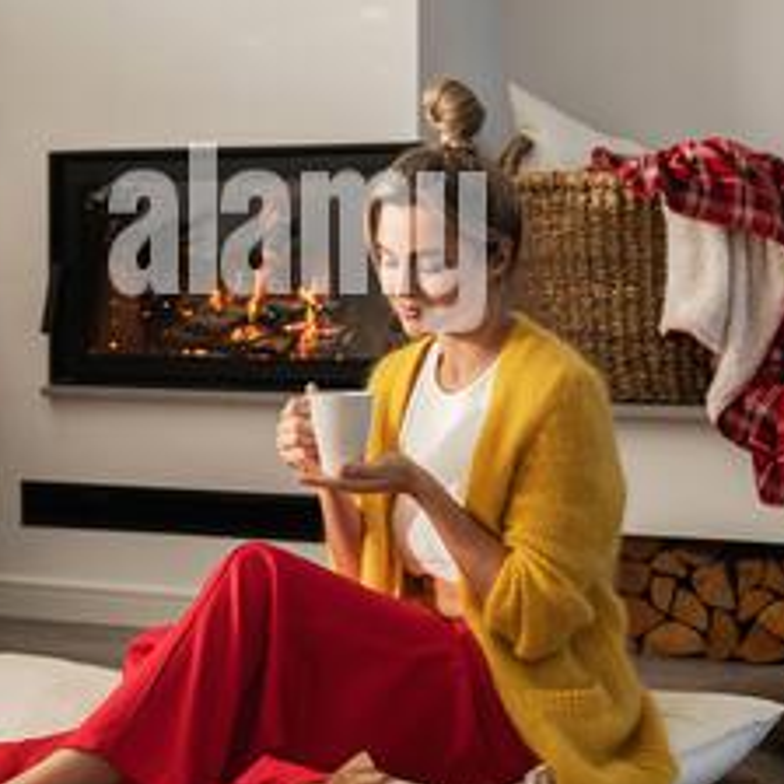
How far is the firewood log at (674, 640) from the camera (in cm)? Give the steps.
Edges: (644, 640), (704, 641)
True size: about 12.0 cm
Size in the image = sqrt((704 - 644)^2 + (641 - 640)^2) = 60 px
Focal length: about 1870 px
Depth = focal length * true size / size in the image = 1870 * 12.0 / 60 = 374.0 cm
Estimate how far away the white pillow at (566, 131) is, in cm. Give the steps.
Edges: (508, 86), (642, 150)
True size: about 31.2 cm
Size in the image = sqrt((642 - 508)^2 + (150 - 86)^2) = 148 px
Depth = focal length * true size / size in the image = 1870 * 31.2 / 148 = 394.2 cm
